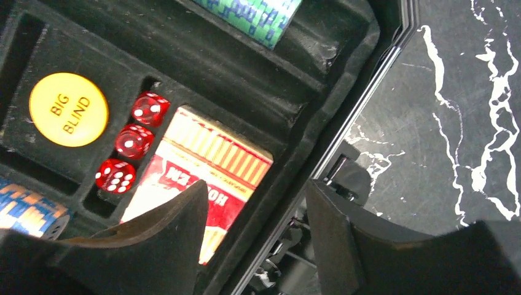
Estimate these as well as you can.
Query: Please work out how wide the yellow-orange BIG BLIND disc near [67, 101] is. A rough figure will do.
Result: 50 mm
